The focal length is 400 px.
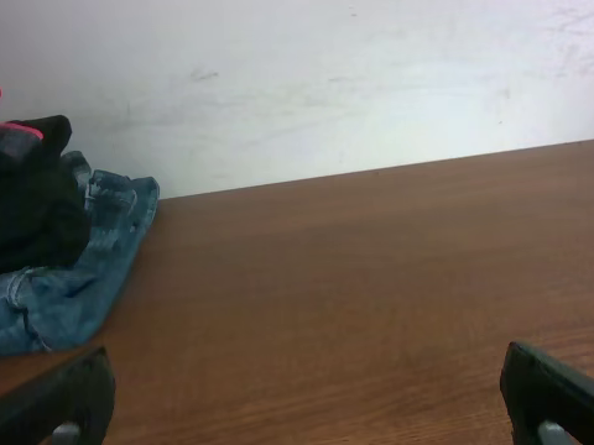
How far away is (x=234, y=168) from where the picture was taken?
0.622 metres

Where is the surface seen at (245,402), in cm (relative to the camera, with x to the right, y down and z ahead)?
(-3.8, 13.2, 29.6)

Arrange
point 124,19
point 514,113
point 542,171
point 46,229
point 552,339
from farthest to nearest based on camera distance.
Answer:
point 514,113 → point 542,171 → point 124,19 → point 46,229 → point 552,339

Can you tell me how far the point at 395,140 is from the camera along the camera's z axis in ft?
2.072

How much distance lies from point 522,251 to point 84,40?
58.4 centimetres

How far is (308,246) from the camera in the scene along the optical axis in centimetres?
47.0

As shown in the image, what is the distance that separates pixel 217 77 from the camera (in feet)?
1.825

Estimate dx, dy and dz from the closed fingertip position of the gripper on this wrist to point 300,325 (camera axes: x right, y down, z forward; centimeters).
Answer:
(0.1, 5.8, 26.4)

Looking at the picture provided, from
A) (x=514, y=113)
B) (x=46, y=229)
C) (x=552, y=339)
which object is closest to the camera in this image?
(x=552, y=339)

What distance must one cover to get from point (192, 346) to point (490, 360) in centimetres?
24.4

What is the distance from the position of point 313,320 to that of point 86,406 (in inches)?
11.39

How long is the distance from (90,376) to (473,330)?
0.316m

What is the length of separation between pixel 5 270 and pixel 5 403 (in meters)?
0.362

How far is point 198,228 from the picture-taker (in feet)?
1.759

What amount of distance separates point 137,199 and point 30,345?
232mm

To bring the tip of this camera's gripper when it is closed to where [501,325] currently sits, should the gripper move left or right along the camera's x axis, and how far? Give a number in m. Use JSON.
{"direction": "right", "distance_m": 0.171}

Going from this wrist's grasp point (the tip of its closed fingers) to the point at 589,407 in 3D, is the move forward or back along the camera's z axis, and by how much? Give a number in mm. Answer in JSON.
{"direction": "back", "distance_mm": 30}

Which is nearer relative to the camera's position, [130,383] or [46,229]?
[130,383]

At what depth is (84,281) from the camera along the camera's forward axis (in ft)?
1.270

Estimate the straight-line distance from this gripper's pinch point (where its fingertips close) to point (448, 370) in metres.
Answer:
0.246

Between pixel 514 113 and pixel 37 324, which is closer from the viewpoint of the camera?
pixel 37 324

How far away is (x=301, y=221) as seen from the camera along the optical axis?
522 millimetres

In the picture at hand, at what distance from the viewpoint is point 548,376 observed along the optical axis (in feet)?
0.247

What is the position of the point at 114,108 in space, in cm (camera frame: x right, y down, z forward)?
(-25.2, -15.8, 56.1)

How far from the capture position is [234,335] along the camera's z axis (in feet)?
1.171

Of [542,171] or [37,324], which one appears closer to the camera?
[37,324]

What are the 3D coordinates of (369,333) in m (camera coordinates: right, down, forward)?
(0.062, 0.095, 0.342)
